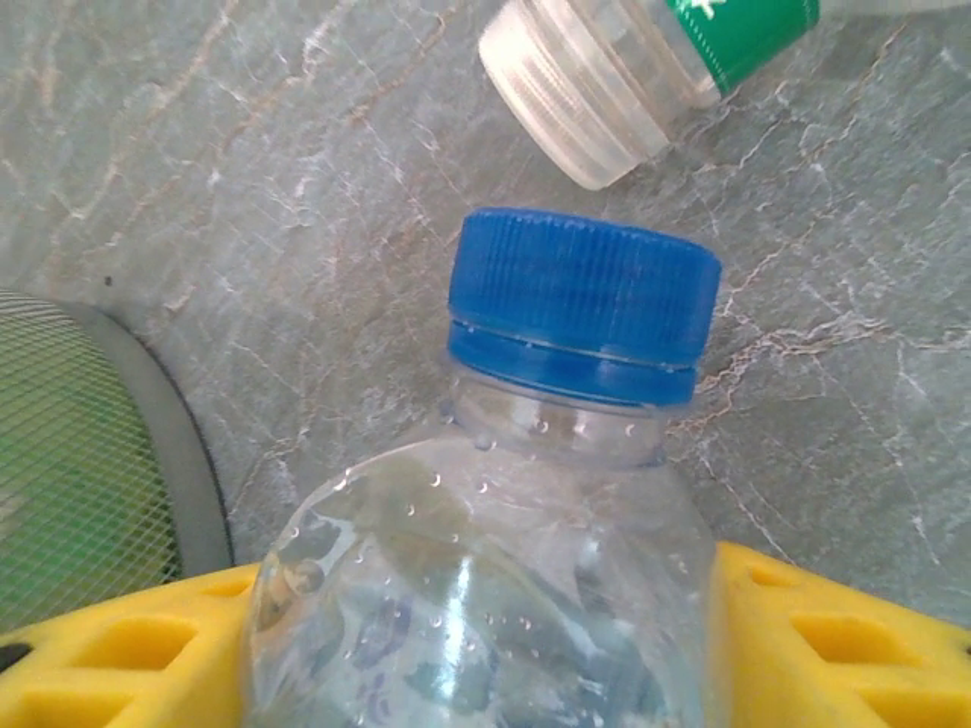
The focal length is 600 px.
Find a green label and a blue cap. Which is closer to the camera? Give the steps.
Green label: pixel (736, 34), depth ≈ 9.4 cm
Blue cap: pixel (578, 307), depth ≈ 6.9 cm
Comparison: 6.9 < 9.4
Closer to the camera: blue cap
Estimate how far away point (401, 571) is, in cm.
6.5
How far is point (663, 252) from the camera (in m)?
0.070
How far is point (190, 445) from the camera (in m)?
0.184
